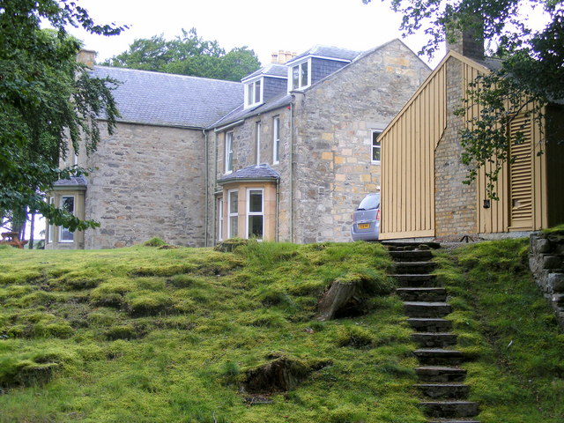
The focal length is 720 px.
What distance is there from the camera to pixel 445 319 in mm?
11156

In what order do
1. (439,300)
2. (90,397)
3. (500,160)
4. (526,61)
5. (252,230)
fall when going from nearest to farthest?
(90,397), (439,300), (526,61), (500,160), (252,230)

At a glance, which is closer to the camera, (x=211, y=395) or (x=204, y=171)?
(x=211, y=395)

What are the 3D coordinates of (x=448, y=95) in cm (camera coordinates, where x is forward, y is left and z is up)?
(1978, -459, 320)

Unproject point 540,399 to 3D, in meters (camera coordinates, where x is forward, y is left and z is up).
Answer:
(9.12, -3.30, -2.40)

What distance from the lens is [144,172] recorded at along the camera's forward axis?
32969 mm

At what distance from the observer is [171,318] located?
38.2ft

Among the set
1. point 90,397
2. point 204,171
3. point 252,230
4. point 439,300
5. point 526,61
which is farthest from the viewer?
point 204,171

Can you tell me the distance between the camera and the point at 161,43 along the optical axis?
5609 centimetres

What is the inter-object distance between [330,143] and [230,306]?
672 inches

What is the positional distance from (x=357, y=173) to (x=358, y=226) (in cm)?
579

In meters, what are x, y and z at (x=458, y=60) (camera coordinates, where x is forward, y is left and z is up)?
(19.55, -4.82, 4.13)

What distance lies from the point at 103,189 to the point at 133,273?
754 inches

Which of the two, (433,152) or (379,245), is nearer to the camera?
(379,245)

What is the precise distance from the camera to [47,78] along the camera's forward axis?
1552 cm

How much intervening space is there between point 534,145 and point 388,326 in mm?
7886

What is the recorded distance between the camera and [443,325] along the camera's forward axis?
36.2ft

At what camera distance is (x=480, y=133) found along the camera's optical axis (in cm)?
1410

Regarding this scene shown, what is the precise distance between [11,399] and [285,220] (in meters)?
19.6

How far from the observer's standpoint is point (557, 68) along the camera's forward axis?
1388 centimetres

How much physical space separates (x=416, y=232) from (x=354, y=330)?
391 inches

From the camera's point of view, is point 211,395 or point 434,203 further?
point 434,203

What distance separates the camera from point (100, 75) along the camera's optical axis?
113 feet
